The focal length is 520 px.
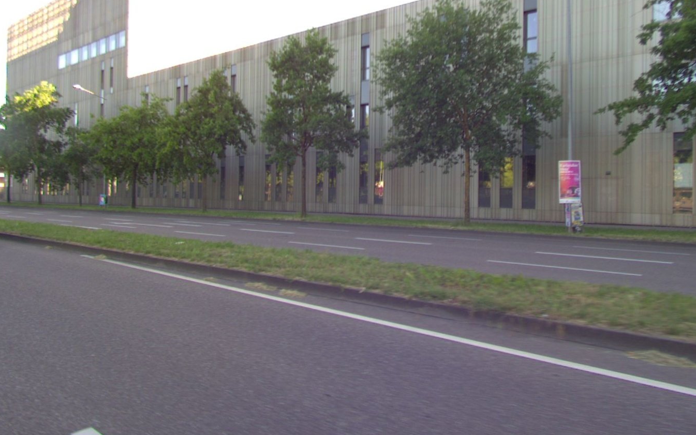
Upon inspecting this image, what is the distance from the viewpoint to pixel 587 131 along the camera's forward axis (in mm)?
25458

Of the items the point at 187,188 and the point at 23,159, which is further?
the point at 23,159

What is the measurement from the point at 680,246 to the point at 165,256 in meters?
15.3

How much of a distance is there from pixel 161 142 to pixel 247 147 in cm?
682

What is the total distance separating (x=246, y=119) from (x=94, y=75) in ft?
116

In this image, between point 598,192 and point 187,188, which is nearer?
point 598,192

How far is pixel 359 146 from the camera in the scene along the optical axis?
29.2 meters

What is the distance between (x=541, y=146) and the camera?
72.9 feet

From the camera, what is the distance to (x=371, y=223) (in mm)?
24828

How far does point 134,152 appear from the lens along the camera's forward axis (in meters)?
39.0

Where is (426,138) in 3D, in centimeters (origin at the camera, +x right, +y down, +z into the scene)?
(346, -336, 2235)

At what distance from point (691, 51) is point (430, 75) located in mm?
9106

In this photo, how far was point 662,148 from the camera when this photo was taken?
23.4 metres

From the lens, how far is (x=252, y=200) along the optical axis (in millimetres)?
43035

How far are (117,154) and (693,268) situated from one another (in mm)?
38605

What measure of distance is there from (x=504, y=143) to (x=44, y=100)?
164 ft

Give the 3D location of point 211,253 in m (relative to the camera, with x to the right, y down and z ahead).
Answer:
(-2.59, 0.64, 9.94)

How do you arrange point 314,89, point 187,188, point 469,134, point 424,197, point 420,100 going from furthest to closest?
1. point 187,188
2. point 424,197
3. point 314,89
4. point 469,134
5. point 420,100

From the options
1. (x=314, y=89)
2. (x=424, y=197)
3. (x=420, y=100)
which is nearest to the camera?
(x=420, y=100)

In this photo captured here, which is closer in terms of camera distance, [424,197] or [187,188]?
[424,197]

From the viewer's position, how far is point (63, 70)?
68003 mm

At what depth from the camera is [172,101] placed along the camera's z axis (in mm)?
44012

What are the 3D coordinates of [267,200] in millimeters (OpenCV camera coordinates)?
(-6440, -1383, 41727)
